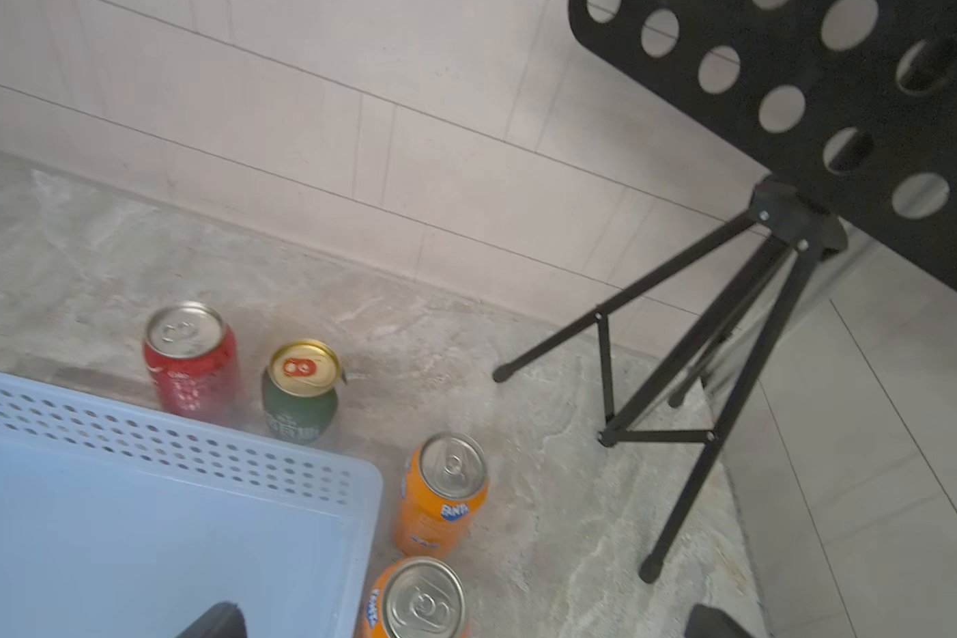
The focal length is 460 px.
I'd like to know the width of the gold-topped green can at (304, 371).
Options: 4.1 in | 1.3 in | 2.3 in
2.3 in
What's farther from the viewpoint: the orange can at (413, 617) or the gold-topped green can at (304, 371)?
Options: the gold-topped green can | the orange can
the gold-topped green can
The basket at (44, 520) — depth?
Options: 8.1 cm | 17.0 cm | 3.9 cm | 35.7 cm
35.7 cm
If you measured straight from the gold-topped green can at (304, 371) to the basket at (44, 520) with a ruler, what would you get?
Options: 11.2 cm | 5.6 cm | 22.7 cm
22.7 cm
